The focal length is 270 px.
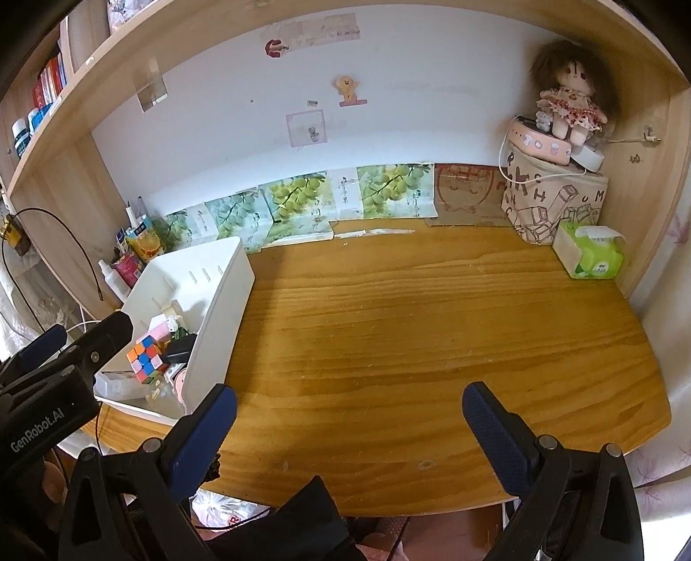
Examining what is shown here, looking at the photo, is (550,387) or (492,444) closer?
(492,444)

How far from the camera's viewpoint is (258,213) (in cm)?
60.4

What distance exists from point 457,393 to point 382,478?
0.133m

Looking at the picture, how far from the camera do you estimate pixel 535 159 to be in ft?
1.128

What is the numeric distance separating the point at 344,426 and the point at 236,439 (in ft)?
0.462

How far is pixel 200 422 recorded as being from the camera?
73 millimetres

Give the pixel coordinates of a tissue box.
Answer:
(588, 256)

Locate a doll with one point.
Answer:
(567,106)

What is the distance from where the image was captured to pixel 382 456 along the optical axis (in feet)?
0.810

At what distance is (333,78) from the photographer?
390mm

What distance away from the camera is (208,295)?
0.479 m

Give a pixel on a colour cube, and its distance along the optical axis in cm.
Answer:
(143, 356), 31.7 cm

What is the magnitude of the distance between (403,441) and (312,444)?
0.103 m

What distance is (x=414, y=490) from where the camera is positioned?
212mm

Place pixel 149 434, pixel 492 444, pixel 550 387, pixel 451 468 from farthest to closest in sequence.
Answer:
pixel 149 434 → pixel 550 387 → pixel 451 468 → pixel 492 444

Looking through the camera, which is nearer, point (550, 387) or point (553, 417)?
point (553, 417)

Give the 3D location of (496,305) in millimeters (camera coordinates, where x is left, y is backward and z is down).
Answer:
(-225, -359, 34)

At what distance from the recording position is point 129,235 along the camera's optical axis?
0.522 metres

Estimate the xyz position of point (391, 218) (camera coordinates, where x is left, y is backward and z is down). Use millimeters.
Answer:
(-95, -551, -130)

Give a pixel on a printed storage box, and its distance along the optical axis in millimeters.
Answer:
[553,197], 360 millimeters

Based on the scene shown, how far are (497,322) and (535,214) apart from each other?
232 millimetres
